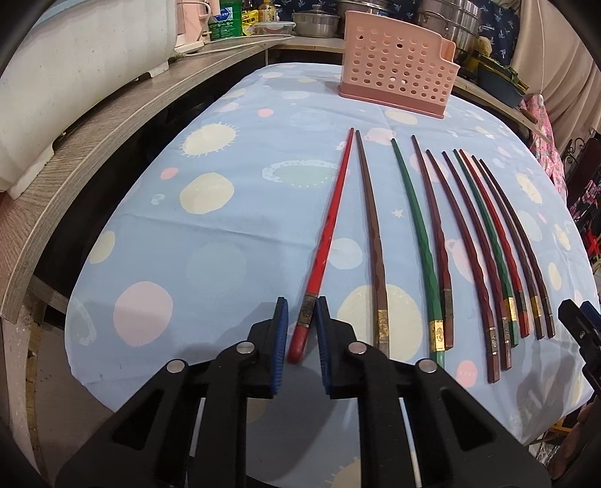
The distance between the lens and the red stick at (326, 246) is 15.0cm.
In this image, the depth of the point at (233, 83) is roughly 38.2cm.
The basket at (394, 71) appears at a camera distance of 24.9cm.
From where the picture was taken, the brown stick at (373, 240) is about 15.4cm away.
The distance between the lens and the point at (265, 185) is 18.2cm.
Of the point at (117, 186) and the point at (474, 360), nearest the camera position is the point at (474, 360).
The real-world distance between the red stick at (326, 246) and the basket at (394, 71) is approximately 29.8cm.
